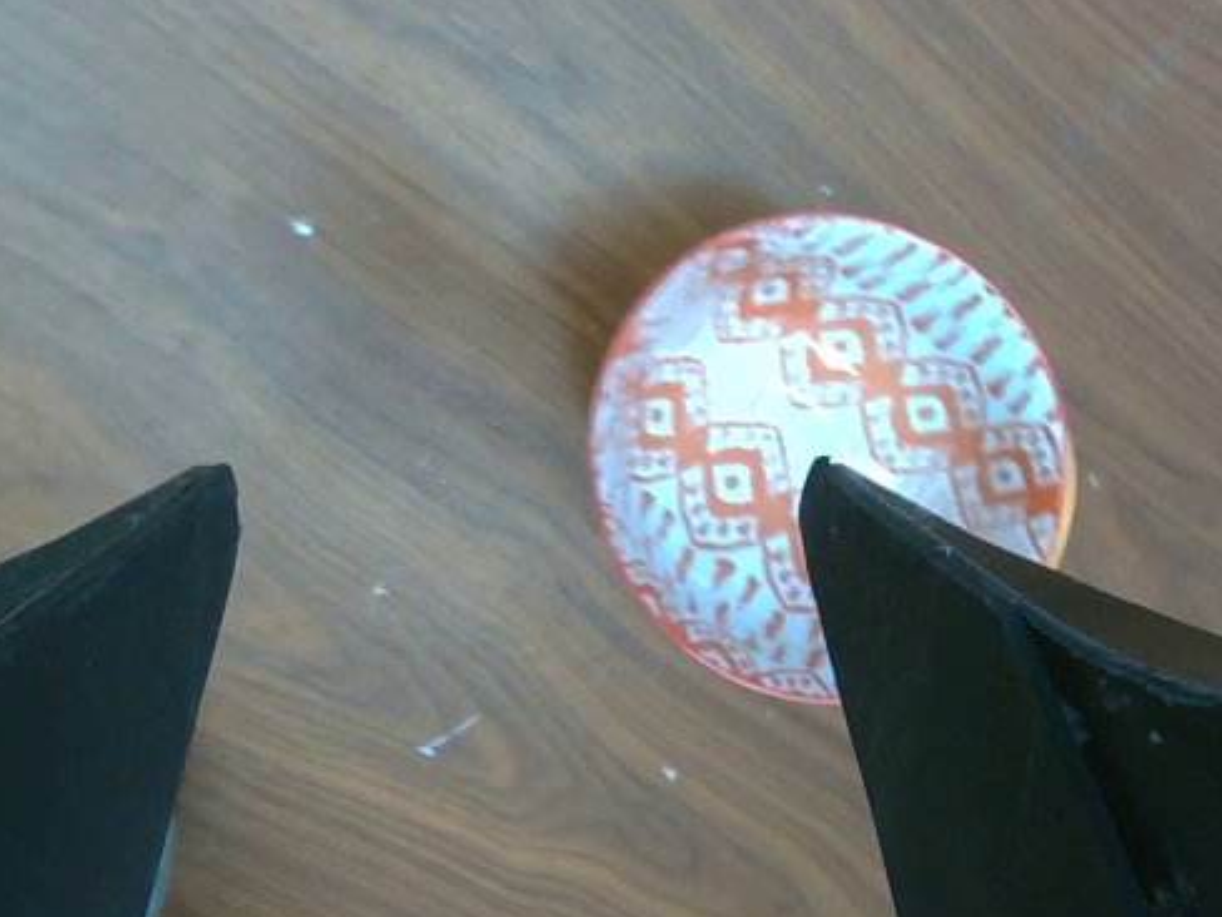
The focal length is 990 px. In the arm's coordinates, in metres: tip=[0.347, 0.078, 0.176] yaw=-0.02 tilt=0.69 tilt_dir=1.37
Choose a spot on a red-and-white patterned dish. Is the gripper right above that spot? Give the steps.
Red-and-white patterned dish: at (802, 339)
Going straight down, the gripper lands at: (448, 315)
Gap right in the picture ≈ 0.098 m
Gap up in the picture ≈ -0.002 m
Picture right, in the arm's axes = (cos(yaw), sin(yaw)) = (cos(-0.02), sin(-0.02)) = (1.000, -0.020)
Picture up, in the arm's axes = (-sin(yaw), cos(yaw)) = (0.020, 1.000)
Move = gap right × picture right + gap up × picture up = 0.098 × (1.000, -0.020) + (-0.002) × (0.020, 1.000) = (0.098, -0.004) m
Goal = tip + move = (0.347, 0.078) + (0.098, -0.004) = (0.445, 0.074) m
Distance to move = √(0.098² + (-0.004)²) = 0.098 m
Lined up (within 0.02 m)? 0.098 ≥ 0.02, so no
